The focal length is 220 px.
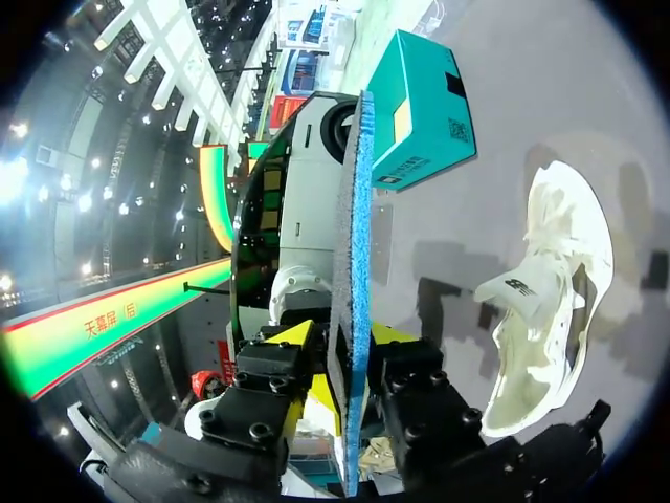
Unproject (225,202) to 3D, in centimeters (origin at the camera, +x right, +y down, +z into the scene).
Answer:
(-325.1, -109.2, 567.5)

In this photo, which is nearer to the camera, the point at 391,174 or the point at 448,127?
the point at 448,127

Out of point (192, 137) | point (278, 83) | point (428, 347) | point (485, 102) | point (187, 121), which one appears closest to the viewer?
point (428, 347)

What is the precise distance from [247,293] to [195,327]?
4.497 meters

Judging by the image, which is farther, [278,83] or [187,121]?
[278,83]

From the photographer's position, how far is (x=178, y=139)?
4.454 metres

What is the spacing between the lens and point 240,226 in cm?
241.8

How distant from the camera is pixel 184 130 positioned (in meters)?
4.584

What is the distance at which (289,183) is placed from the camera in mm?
2484

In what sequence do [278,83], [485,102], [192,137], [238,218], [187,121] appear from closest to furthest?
[485,102]
[238,218]
[187,121]
[192,137]
[278,83]

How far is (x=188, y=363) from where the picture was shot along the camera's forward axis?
493.2 cm

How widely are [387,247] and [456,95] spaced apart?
1.712ft

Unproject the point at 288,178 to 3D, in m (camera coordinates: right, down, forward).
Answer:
(-0.601, -0.729, 2.480)

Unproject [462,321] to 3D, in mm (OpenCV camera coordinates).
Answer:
(224, 147, 344)

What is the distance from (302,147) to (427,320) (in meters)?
2.521

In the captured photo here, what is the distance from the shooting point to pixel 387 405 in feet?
0.197

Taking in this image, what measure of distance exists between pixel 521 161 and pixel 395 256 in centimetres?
48.9

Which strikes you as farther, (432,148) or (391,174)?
(391,174)

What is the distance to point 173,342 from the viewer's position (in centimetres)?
460.1

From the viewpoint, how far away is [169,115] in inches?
150.01

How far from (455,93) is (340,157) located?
244.2cm

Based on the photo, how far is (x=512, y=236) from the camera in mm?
250

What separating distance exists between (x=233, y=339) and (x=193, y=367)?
15.703 feet
